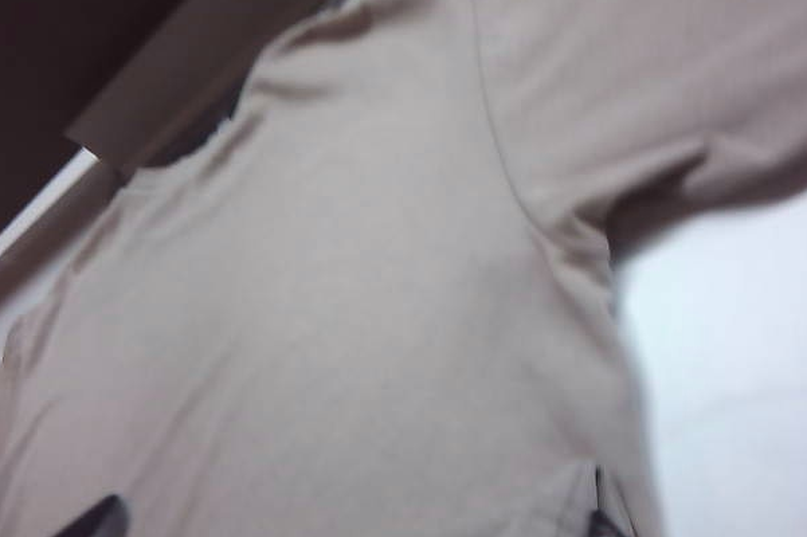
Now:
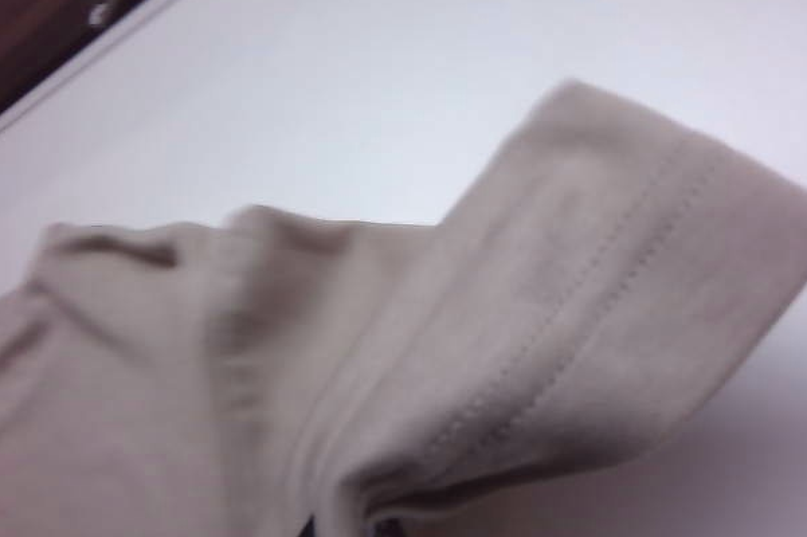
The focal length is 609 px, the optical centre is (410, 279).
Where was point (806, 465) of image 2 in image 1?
out of view
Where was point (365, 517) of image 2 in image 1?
on the gripper
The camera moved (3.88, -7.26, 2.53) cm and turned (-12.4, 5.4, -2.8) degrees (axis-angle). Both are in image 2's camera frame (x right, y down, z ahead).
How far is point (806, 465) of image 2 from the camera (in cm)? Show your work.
Same point in image 1: out of view, so can't triangulate
Depth ≈ 13.0 cm
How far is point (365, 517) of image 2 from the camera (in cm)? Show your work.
Same point in image 1: it moves with the camera, so can't triangulate
Depth ≈ 9.1 cm
